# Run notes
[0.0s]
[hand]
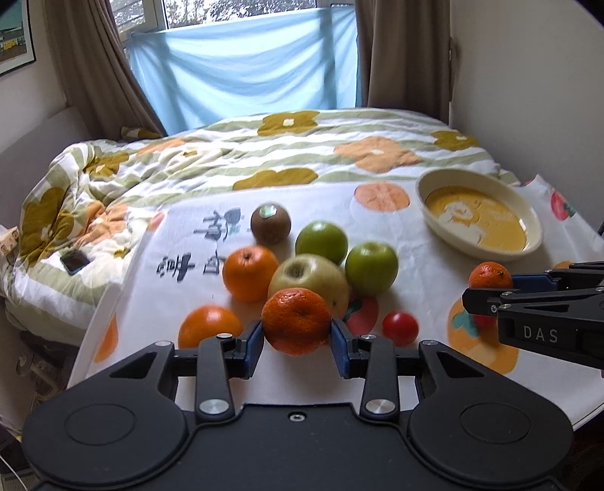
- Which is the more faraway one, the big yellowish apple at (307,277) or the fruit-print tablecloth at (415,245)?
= fruit-print tablecloth
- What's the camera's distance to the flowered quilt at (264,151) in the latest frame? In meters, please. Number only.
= 0.968
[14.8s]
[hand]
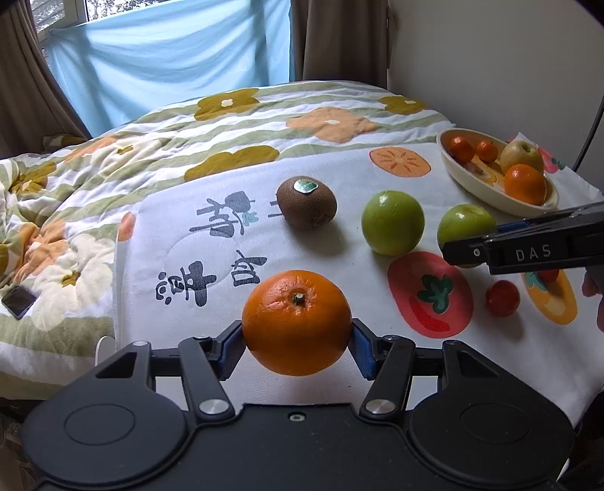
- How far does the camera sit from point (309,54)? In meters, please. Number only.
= 1.149
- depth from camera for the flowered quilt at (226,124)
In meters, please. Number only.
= 0.849
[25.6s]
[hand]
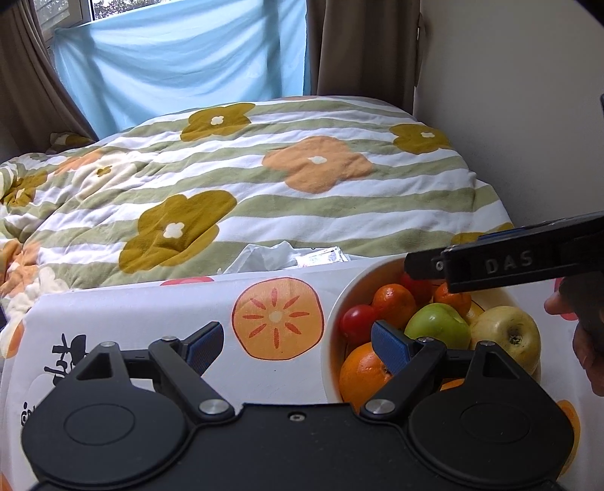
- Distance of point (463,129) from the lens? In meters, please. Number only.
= 0.863
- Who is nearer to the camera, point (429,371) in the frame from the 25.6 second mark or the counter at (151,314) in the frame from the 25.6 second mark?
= point (429,371) in the frame from the 25.6 second mark
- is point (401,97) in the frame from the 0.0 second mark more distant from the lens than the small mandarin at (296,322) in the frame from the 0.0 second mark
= yes
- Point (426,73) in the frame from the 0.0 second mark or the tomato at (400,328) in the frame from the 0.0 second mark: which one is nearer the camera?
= tomato at (400,328) in the frame from the 0.0 second mark
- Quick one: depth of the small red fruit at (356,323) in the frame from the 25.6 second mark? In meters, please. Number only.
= 0.202
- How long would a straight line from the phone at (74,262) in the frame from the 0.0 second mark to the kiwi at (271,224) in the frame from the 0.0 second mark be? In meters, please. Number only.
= 0.720
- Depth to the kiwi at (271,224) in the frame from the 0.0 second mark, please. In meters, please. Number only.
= 0.319
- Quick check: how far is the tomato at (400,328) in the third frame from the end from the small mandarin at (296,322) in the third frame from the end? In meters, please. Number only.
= 0.125
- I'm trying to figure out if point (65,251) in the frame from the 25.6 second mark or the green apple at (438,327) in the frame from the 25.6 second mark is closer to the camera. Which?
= green apple at (438,327) in the frame from the 25.6 second mark
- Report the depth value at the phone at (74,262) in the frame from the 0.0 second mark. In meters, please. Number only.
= 0.652
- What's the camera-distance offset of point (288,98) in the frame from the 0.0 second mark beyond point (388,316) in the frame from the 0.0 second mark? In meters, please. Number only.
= 1.193
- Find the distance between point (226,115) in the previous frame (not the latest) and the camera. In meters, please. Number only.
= 0.909
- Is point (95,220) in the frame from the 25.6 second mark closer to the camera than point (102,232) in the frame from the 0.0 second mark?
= yes
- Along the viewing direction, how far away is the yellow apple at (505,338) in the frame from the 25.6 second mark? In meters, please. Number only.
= 0.158
